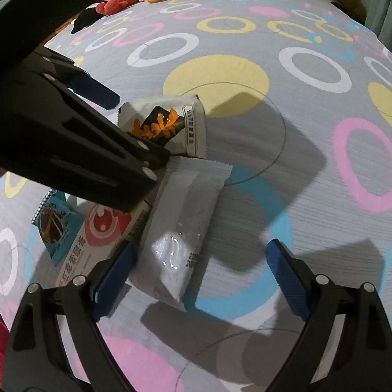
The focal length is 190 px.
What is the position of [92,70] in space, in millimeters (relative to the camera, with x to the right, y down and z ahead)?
(-175, -207, 222)

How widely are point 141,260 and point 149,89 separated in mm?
172

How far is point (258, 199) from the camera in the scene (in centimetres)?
12.4

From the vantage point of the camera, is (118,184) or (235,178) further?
(235,178)

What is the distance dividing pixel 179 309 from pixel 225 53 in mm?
268

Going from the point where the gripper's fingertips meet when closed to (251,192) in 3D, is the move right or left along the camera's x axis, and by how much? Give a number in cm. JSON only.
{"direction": "right", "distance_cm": 3.3}

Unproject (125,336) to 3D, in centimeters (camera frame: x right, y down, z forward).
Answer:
(-5.5, 10.7, 10.4)

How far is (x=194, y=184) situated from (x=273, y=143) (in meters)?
0.072

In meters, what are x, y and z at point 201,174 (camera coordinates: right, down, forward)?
(0.004, -0.014, 0.124)

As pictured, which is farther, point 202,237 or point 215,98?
point 215,98

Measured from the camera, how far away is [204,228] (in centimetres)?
11.5

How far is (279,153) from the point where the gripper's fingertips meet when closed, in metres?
0.090

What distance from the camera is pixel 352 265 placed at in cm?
9.5

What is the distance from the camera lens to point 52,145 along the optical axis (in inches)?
1.67

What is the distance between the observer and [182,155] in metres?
0.136

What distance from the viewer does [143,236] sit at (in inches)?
4.47

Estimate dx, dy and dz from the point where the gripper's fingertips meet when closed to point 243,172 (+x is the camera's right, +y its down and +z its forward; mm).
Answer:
(29, -52, 2)

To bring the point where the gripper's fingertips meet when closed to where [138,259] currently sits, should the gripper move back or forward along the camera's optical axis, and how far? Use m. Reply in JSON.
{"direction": "back", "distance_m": 0.020}

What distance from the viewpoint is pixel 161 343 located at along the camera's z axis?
0.100 metres

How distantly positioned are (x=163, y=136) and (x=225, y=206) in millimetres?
69

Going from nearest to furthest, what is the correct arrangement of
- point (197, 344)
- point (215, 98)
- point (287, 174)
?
1. point (197, 344)
2. point (287, 174)
3. point (215, 98)

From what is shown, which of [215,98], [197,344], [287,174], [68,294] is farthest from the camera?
[215,98]

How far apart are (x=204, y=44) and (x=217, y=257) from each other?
26.4 cm

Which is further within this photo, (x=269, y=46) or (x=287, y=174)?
(x=269, y=46)

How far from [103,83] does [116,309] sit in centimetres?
26.4

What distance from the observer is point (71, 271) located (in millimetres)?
103

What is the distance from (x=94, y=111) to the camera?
0.069m
